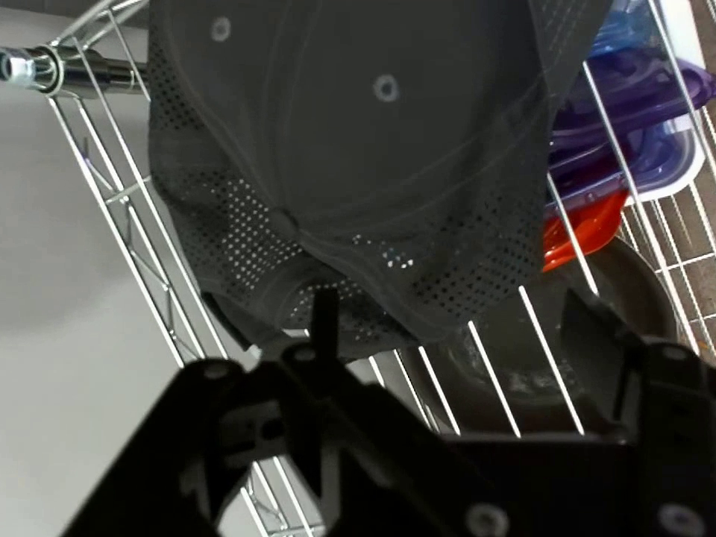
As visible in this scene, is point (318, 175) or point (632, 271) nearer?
point (318, 175)

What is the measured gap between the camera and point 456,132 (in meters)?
0.17

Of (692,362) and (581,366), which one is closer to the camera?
(692,362)

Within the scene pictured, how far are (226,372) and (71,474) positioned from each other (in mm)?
550

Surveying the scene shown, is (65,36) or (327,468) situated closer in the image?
(327,468)

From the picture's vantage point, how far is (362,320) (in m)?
0.20

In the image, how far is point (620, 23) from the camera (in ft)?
1.26

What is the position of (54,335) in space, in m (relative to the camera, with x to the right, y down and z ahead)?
(-0.335, 0.075, 0.604)

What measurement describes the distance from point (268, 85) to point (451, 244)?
3.19 inches

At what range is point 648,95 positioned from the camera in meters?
0.33

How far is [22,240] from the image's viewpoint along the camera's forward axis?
0.62 meters

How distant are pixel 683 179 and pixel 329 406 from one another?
1.280 feet

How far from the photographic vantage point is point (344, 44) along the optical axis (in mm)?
173

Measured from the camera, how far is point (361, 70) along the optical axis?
0.570 ft

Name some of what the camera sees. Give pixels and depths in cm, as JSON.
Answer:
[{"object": "grey cap", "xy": [397, 142], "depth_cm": 17.7}]

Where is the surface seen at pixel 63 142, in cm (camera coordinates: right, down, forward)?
(-38.9, -16.6, 72.0)

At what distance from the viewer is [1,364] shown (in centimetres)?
55.0

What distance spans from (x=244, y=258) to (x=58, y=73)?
19.7cm
